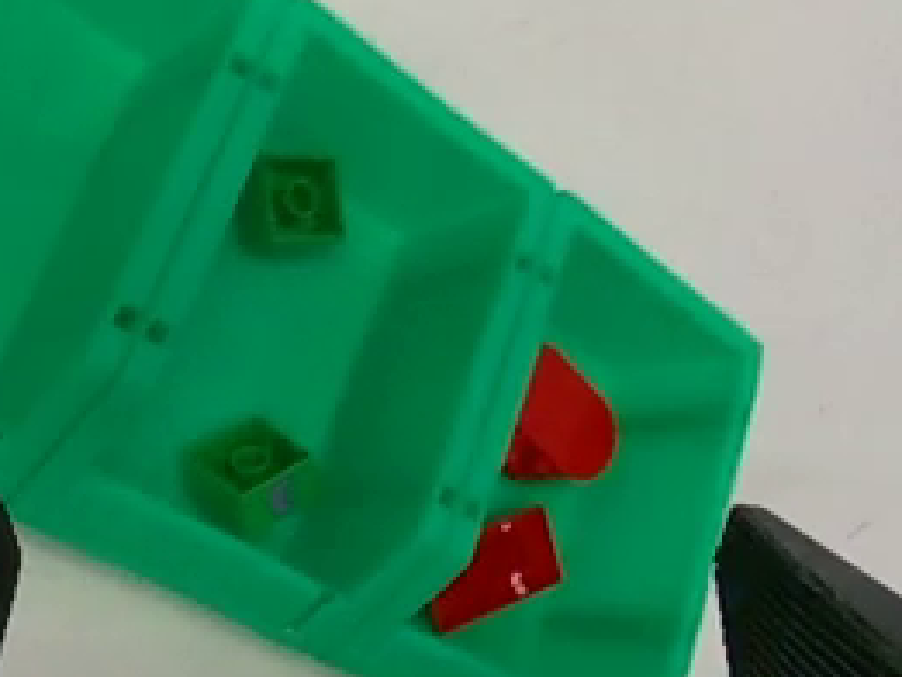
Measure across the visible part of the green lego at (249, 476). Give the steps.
True size ≈ 4.0 cm
Endpoints: (208, 435), (288, 516)
Size in the image = √((288 − 208)² + (516 − 435)²) = 114 px
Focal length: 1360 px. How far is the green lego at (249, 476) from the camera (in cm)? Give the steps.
Depth = focal length × true size ÷ size in the image = 1360 × 4.0 ÷ 114 = 47.7 cm
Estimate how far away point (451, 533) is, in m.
0.434
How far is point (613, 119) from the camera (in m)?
0.616
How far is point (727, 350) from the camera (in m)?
0.530
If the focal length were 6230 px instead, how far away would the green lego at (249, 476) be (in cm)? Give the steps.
Depth = focal length × true size ÷ size in the image = 6230 × 4.0 ÷ 114 = 218.6 cm
